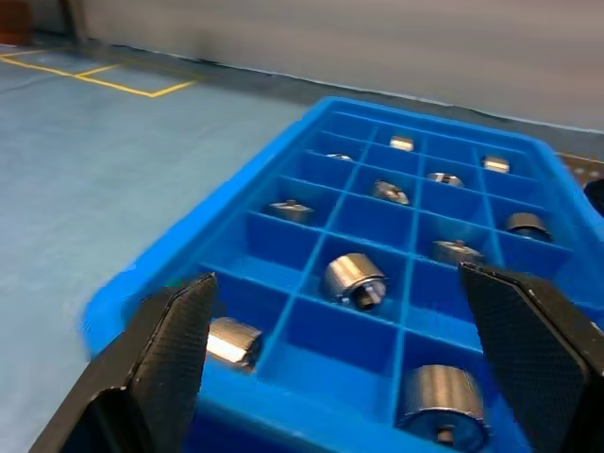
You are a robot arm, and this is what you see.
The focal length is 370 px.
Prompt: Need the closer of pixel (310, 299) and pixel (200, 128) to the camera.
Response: pixel (310, 299)

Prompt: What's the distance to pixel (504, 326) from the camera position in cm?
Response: 8.3 cm

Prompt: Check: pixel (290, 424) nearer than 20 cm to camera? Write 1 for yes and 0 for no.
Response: 1

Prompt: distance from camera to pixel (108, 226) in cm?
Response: 27.7 cm

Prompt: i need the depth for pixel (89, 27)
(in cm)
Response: 77.1 cm

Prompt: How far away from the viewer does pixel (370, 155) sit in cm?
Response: 35.7 cm

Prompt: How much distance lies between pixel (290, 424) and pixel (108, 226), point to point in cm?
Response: 22.8 cm

